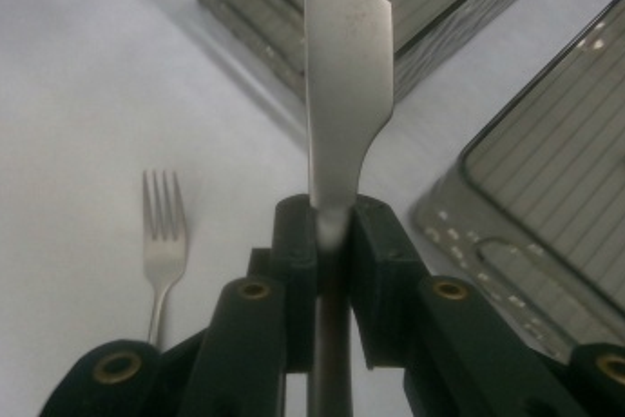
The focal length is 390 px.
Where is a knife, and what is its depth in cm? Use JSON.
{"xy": [346, 91], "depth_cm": 9.4}
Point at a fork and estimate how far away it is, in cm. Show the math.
Pixel: (163, 227)
Endpoints: (143, 259), (185, 258)
Apparent span = √((185 − 143)² + (259 − 258)²) = 42 px
Physical span ≈ 2.3 cm
Depth = focal length × physical span ÷ apparent span = 390 × 2.3 ÷ 42 = 21.4 cm
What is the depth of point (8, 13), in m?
0.260
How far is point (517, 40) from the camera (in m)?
0.261
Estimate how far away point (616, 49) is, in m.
0.261
